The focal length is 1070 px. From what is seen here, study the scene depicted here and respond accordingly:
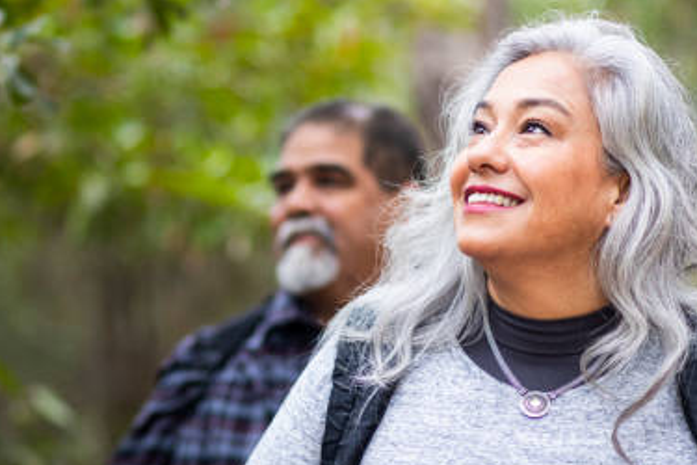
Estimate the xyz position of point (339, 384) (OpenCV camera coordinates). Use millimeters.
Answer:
(-16, 262, 1845)

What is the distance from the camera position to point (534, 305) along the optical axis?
1.88m

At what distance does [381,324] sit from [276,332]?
0.97 metres

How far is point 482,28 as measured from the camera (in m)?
5.96

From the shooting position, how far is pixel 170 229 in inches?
177

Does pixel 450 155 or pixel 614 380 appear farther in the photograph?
pixel 450 155

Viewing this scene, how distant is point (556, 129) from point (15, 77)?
1193 mm

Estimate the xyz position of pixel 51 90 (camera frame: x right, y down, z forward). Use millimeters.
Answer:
(-1090, -521, 3911)

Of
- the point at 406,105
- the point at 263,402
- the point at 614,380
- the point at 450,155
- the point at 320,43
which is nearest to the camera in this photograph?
the point at 614,380

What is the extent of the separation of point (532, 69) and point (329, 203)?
1.14 meters

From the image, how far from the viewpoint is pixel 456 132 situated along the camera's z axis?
213 centimetres

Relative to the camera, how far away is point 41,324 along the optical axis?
8130 mm

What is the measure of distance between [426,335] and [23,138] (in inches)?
100

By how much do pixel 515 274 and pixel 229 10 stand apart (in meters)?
2.69

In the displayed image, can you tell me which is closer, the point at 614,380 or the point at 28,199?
the point at 614,380

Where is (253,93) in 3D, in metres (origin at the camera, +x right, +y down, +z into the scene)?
(-0.39, -0.56, 4.39)

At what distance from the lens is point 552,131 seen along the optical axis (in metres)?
1.85

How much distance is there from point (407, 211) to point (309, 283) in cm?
67

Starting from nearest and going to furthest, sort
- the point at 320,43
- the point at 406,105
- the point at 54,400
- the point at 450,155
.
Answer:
the point at 450,155 → the point at 54,400 → the point at 320,43 → the point at 406,105

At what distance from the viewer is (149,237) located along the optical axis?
4.78m

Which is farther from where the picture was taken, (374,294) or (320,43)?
(320,43)

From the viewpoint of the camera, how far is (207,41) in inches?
163

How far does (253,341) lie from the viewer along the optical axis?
284 centimetres
